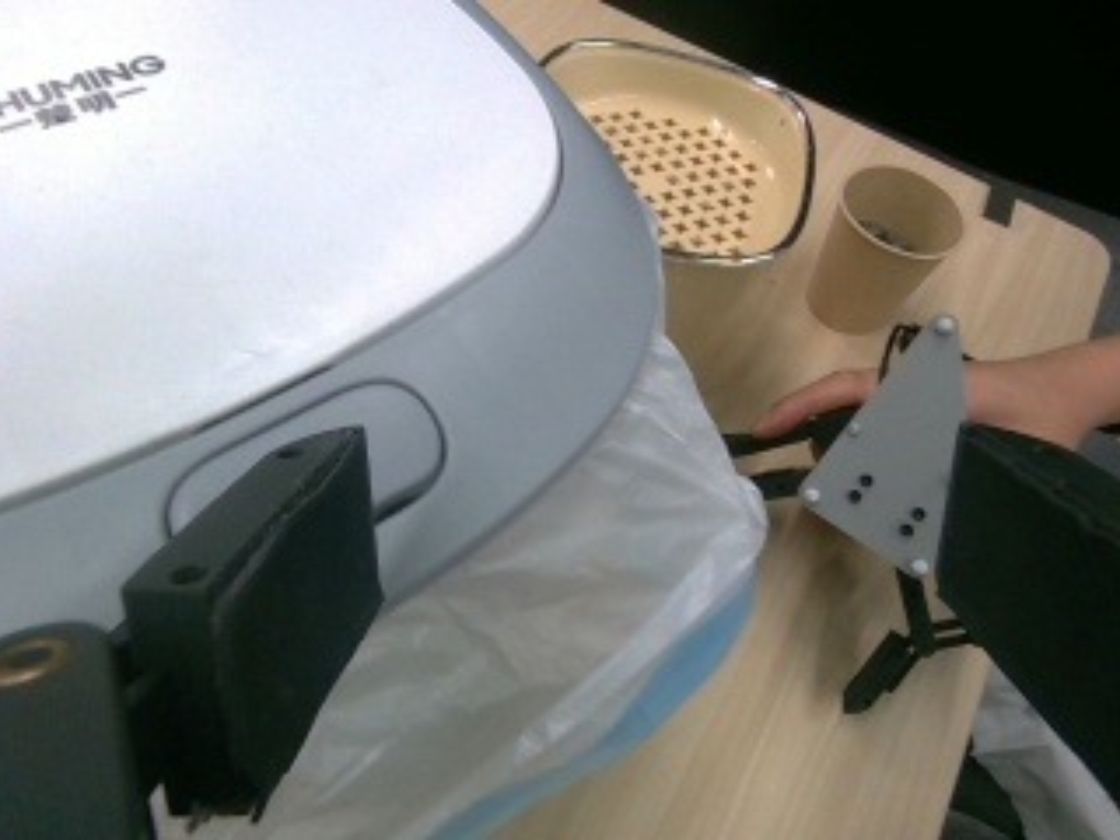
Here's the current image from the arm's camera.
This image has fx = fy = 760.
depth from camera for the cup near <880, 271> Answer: It's roughly 0.434m from the lens.
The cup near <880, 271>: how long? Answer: Roughly 0.101m at its longest.
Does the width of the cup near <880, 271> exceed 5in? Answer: No
